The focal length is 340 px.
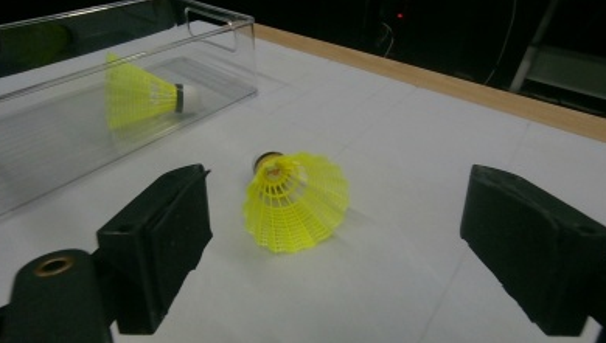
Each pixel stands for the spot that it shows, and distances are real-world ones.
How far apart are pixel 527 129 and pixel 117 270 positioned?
0.358 m

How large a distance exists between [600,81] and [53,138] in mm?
1588

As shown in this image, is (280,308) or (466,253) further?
(466,253)

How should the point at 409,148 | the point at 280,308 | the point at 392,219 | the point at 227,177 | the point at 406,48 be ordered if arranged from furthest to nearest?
the point at 406,48 > the point at 409,148 > the point at 227,177 > the point at 392,219 > the point at 280,308

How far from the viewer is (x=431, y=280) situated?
19.3cm

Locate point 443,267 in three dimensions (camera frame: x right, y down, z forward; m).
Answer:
(0.084, 0.058, 0.199)

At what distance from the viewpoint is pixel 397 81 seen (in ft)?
1.279

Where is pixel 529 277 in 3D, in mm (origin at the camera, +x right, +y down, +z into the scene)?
(50, 23, 73)

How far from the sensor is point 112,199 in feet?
0.795

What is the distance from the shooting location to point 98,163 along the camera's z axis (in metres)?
0.266

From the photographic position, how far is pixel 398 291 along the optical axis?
0.615ft

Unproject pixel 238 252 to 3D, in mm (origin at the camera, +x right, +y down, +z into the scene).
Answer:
(-39, 50, 207)

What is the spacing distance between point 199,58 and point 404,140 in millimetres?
192

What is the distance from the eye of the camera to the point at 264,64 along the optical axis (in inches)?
16.60

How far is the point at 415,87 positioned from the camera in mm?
379

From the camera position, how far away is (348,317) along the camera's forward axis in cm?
17.6

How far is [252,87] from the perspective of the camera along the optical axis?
35.2cm

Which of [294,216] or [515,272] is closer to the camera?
[515,272]

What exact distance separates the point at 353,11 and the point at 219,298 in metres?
1.433

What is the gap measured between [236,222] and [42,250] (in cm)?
11.7

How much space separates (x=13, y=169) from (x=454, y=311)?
0.939ft

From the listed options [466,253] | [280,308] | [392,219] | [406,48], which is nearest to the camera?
[280,308]

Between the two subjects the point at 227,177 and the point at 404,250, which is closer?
the point at 404,250
